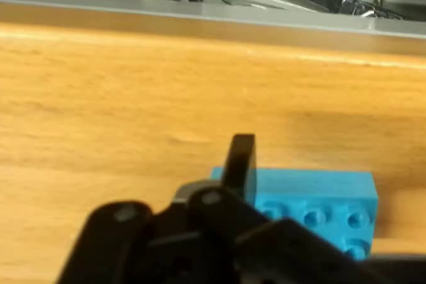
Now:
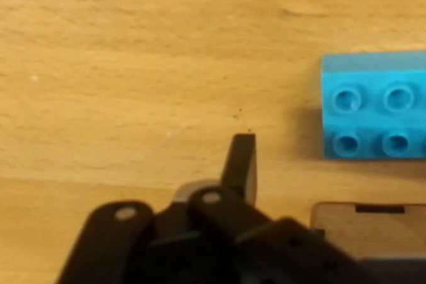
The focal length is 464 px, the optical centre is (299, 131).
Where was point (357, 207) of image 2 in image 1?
out of view
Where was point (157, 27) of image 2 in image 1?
[60, 149]
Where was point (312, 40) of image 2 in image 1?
[199, 162]
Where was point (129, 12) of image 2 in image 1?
[34, 136]
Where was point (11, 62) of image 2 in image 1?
out of view
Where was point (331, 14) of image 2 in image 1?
[214, 142]
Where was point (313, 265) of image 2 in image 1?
on the gripper
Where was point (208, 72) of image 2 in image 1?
[108, 186]
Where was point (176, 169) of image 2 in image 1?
hidden
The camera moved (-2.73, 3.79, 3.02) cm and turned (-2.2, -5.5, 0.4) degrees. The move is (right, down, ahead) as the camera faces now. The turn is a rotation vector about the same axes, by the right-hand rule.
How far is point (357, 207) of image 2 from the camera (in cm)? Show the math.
Same point in image 1: out of view, so can't triangulate
Depth: about 19.5 cm
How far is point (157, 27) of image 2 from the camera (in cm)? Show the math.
Same point in image 1: (60, 149)
Lens distortion: small
Without the rotation = (60, 149) rotated by (2.2, 5.5, -0.4) degrees = (114, 132)
Shift in y = 132 - 27 = 105 px
Pixels from centre = 132 - 131 = 1 px
Depth = (focal length * move down - pixels from centre * move ahead) / shift = (464 * 3.79 - 1 * 3.02) / 105 = (1758.56 - 3.02) / 105 = 1755.54 / 105 = 16.7 cm
